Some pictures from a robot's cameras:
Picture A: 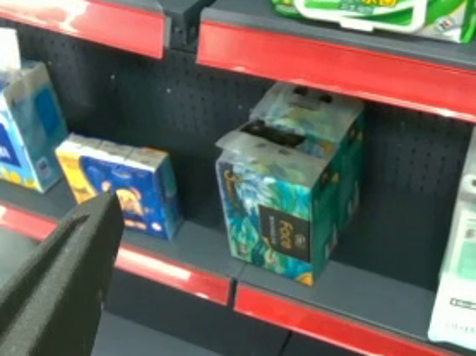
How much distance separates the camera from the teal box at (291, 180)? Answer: about 64.6 cm
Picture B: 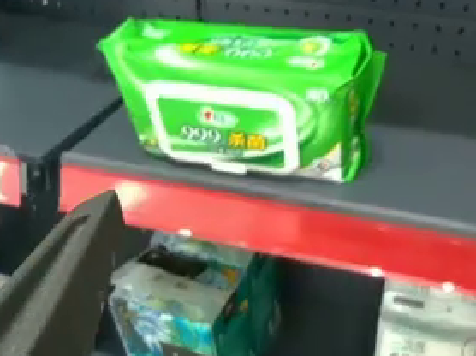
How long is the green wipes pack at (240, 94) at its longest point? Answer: about 18.2 cm
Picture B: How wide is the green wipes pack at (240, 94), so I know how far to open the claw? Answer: about 10.9 cm
